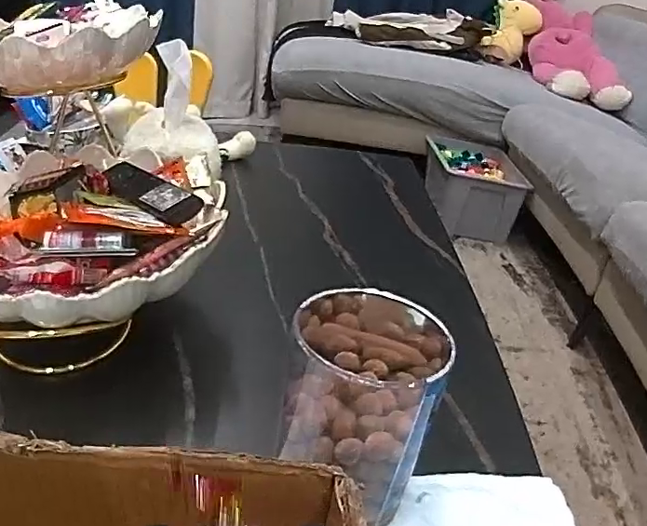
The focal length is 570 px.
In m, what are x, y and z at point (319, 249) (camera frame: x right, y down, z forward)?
(-0.004, -0.017, 0.699)

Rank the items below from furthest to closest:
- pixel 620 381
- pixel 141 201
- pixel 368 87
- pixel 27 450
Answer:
pixel 368 87 > pixel 620 381 > pixel 141 201 > pixel 27 450

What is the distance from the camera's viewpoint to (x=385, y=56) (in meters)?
1.817

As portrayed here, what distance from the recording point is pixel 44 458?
211mm

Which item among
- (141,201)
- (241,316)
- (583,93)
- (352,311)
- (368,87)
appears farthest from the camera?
(583,93)

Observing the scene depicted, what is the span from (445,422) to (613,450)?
790 mm

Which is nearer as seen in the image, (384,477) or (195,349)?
(384,477)

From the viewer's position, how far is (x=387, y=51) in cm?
184.5

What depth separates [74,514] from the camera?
230mm

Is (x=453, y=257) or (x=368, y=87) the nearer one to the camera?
(x=453, y=257)

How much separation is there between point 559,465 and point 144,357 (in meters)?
0.844

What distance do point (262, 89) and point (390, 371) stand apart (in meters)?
2.294

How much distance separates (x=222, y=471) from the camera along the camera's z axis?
0.222 meters

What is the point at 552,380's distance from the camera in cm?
120.8

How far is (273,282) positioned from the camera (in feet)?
2.047

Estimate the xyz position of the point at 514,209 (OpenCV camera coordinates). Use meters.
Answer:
(0.568, -0.178, 1.650)

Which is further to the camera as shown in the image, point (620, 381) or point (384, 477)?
point (620, 381)

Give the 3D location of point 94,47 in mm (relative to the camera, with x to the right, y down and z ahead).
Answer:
(-184, -194, 441)

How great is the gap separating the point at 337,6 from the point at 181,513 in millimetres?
2522

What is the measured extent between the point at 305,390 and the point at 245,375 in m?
0.174

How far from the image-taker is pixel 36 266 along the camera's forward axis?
16.23 inches

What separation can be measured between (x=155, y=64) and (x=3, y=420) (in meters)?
0.993

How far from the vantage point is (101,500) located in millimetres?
226
